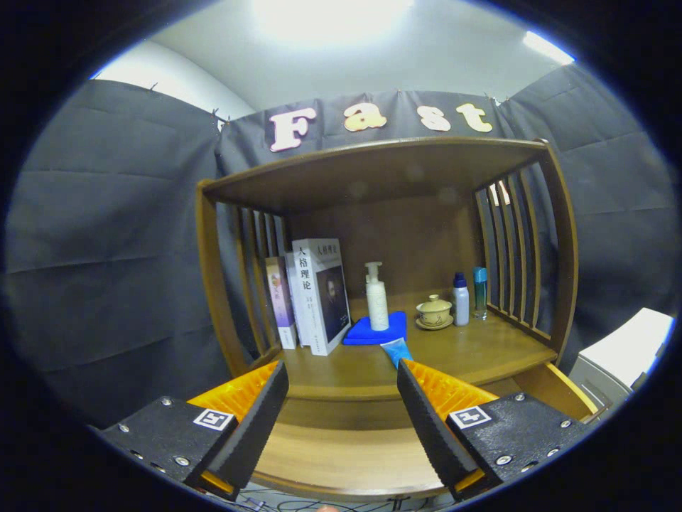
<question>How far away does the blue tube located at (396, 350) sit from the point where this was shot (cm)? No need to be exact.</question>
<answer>39</answer>
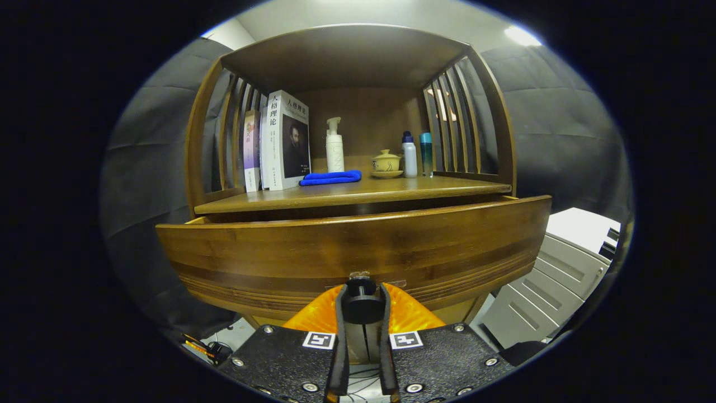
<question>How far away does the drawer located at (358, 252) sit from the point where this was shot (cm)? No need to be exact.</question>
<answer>15</answer>
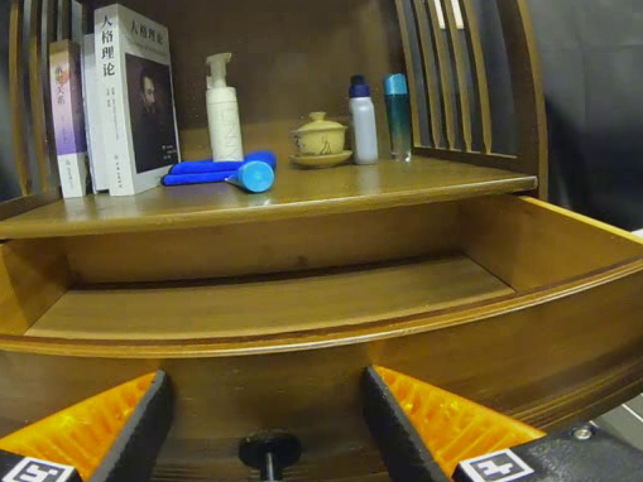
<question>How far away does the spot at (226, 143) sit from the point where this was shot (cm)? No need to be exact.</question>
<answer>54</answer>
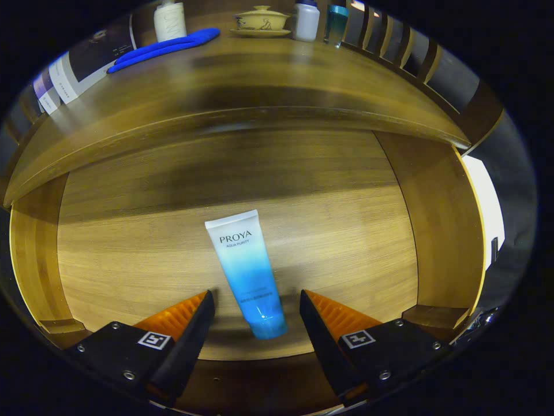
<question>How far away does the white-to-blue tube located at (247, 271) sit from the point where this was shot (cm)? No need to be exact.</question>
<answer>12</answer>
